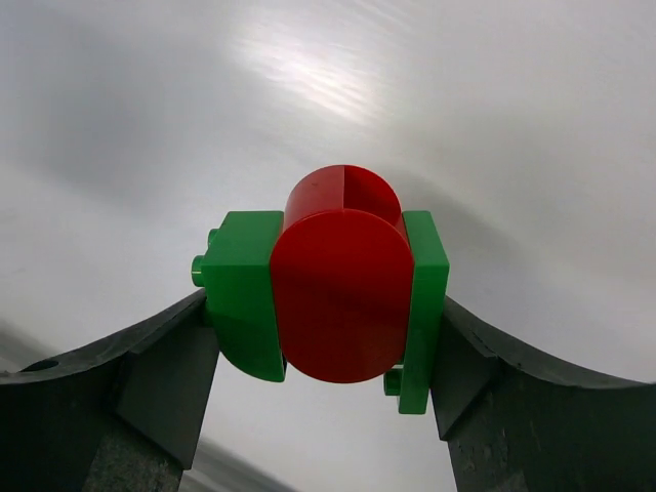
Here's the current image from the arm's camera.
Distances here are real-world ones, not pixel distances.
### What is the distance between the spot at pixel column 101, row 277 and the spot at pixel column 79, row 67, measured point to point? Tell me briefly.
5.0in or so.

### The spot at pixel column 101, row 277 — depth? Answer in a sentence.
I'd say 10.3in.

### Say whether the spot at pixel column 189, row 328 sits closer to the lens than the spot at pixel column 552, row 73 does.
yep

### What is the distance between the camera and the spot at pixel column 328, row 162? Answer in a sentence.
It's about 8.5in away.

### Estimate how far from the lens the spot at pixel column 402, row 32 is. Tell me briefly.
About 7.6in from the camera.

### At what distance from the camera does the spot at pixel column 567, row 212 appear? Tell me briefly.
Looks like 8.0in.

